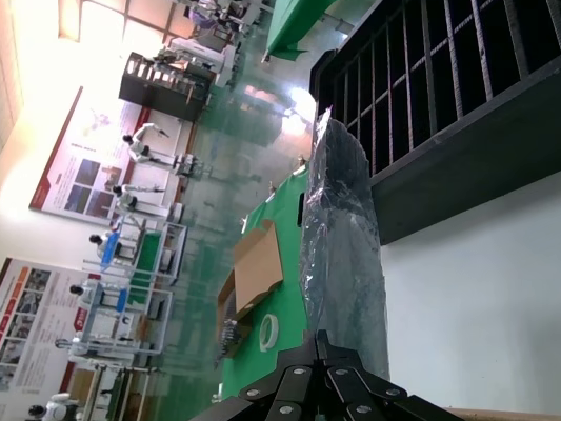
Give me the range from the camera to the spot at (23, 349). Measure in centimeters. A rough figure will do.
638cm
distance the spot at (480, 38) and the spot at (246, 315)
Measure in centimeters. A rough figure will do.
100cm
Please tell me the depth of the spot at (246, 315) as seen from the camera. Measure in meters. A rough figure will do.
1.24m
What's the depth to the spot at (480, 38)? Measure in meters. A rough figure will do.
0.43m
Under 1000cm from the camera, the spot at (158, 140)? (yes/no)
yes
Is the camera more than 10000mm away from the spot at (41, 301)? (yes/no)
no
